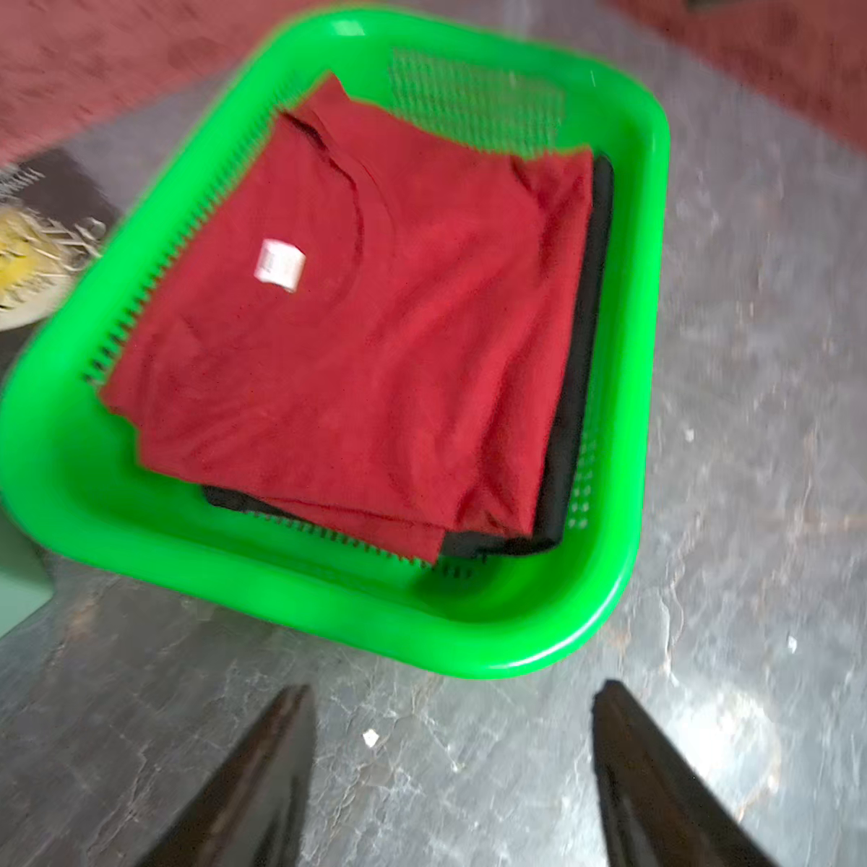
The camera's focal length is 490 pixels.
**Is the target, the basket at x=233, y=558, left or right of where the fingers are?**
Left.

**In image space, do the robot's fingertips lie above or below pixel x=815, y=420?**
Below.

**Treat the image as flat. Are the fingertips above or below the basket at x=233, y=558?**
Below.

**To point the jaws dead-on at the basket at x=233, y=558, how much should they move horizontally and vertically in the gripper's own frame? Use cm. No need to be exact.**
8 cm left, 4 cm down.

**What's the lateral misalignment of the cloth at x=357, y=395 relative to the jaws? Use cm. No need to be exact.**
5 cm left.

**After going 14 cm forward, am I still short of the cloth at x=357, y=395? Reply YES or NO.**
YES.

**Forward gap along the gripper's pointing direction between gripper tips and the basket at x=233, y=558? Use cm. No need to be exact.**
8 cm.

